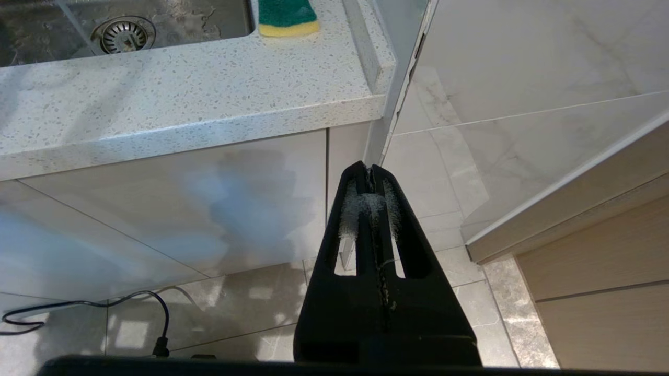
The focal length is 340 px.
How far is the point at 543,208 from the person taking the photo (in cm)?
66.9

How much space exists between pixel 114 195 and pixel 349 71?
1.060ft

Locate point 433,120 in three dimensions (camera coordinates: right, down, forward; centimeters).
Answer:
(9.9, -7.2, 34.2)

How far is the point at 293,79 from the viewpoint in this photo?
1.041 feet

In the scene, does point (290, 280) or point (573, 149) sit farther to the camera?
point (290, 280)

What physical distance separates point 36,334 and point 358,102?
3.791 ft

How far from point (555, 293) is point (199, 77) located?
1.001 meters

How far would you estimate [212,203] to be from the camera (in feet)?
1.631

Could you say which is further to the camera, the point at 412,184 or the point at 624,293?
the point at 624,293

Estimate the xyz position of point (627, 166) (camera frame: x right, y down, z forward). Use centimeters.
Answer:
(43.4, -3.7, 49.7)

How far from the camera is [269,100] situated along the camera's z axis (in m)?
0.307

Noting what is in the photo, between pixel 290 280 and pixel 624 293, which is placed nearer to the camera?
pixel 624 293

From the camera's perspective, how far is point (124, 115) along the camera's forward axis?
298 mm

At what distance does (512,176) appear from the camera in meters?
0.551

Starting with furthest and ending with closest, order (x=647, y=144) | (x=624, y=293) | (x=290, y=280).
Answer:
(x=290, y=280) → (x=624, y=293) → (x=647, y=144)

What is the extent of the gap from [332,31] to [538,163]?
379 millimetres

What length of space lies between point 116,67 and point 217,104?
11.1 cm

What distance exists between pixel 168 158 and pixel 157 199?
0.403 ft

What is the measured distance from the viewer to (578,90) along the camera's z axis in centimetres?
34.8

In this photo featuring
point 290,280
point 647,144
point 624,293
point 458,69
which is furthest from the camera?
point 290,280

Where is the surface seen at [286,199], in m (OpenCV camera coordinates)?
(-0.080, 0.013, 0.536)

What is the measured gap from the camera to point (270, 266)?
3.333 ft

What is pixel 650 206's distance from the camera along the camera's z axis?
596 millimetres
